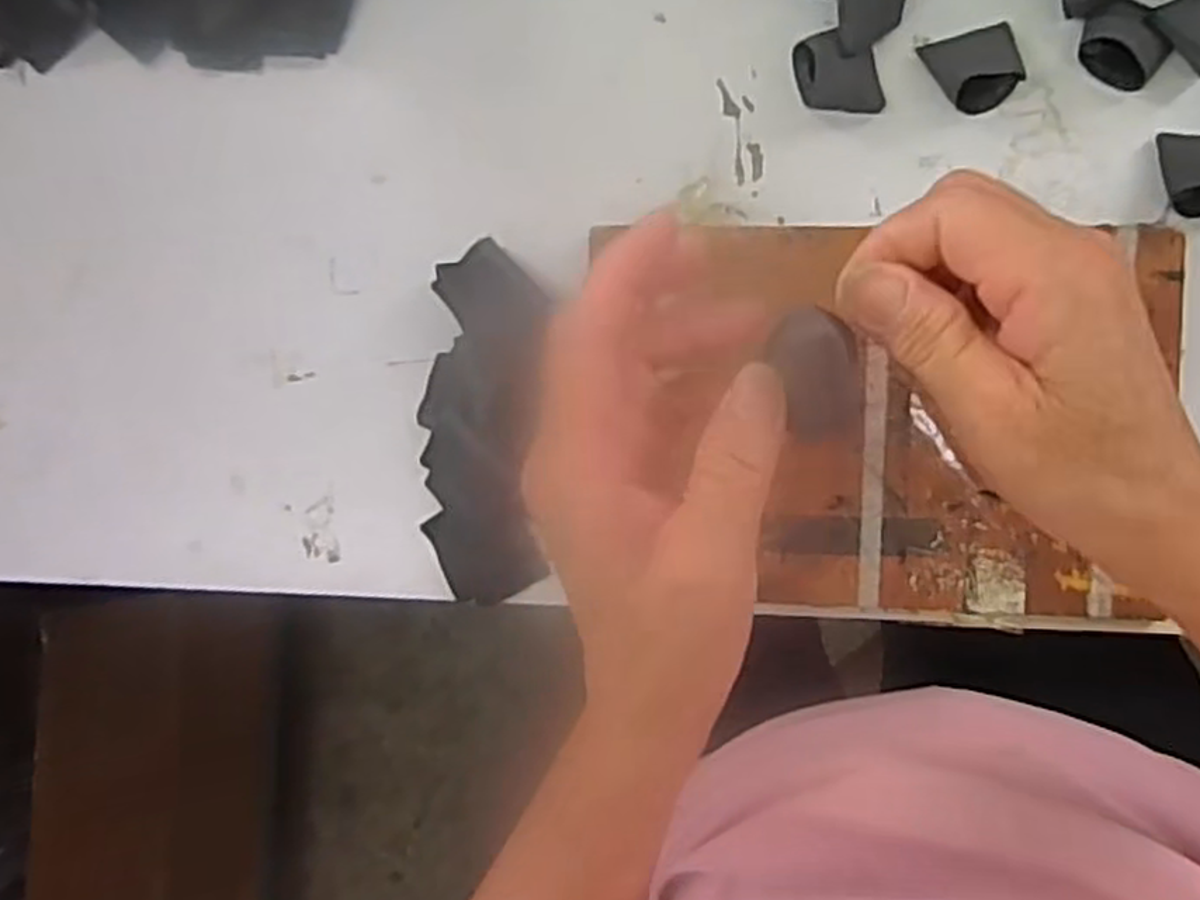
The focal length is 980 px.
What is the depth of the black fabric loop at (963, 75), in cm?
44.7
